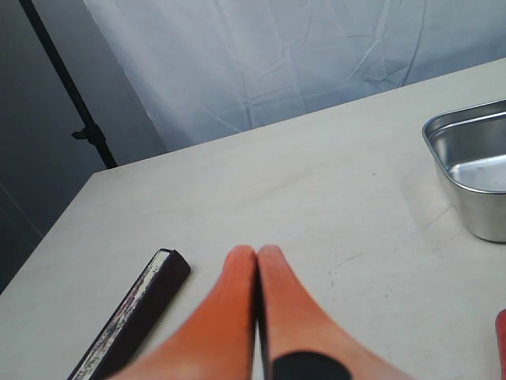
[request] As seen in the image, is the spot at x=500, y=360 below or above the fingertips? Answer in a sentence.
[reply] In the image, the spot at x=500, y=360 is below the fingertips.
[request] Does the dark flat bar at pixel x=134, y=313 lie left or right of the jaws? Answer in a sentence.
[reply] With respect to the fingers, the dark flat bar at pixel x=134, y=313 is located on the left.
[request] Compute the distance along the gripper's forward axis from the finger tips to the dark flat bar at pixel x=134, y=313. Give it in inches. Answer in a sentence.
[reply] The fingertips would come level with the dark flat bar at pixel x=134, y=313 after a forward move of 7.7 inches.
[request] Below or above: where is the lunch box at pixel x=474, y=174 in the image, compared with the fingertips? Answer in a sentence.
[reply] The lunch box at pixel x=474, y=174 appears above the fingertips in the image.
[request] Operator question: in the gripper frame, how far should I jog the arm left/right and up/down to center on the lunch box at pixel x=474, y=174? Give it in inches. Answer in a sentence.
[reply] To center the lunch box at pixel x=474, y=174 on the tool axis, the gripper moves 9.2 inches to the right and 3.0 inches down.
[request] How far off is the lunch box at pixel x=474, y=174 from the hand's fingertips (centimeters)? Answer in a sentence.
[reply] The separation between the fingertips and the lunch box at pixel x=474, y=174 measures 37.8 centimeters.
